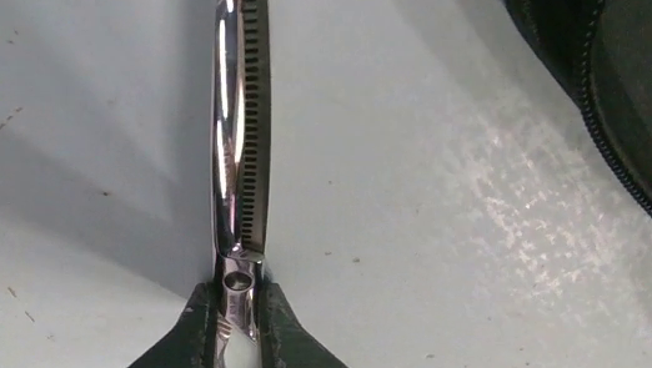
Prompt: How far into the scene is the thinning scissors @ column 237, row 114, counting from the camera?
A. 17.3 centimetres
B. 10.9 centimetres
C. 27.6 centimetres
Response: B

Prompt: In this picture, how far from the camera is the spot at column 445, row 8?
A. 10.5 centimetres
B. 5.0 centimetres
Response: A

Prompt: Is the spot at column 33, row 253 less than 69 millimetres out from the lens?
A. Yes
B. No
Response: B

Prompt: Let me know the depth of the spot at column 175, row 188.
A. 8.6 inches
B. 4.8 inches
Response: B

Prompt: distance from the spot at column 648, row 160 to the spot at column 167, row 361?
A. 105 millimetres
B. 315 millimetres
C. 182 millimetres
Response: A

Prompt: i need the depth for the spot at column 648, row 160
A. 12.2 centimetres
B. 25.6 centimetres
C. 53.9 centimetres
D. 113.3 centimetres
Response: A

